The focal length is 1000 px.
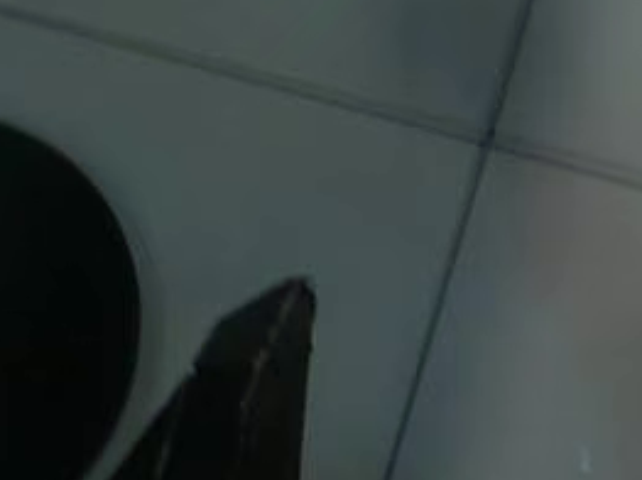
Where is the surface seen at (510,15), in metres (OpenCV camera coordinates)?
(0.148, -0.174, 0.771)

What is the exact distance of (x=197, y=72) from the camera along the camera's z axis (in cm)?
81.8

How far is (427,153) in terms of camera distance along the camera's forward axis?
29.29 inches

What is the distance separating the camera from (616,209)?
708 millimetres

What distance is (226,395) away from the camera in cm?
8.9

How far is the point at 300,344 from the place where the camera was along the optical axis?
110mm

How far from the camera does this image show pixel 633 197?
70.9 centimetres

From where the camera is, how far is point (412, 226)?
72.9cm

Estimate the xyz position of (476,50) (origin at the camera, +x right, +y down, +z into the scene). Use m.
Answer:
(0.120, -0.145, 0.765)

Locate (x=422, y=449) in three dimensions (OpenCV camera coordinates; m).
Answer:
(0.070, 0.142, 0.690)

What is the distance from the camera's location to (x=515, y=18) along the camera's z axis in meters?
0.770

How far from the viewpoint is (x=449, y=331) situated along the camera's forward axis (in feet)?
2.319
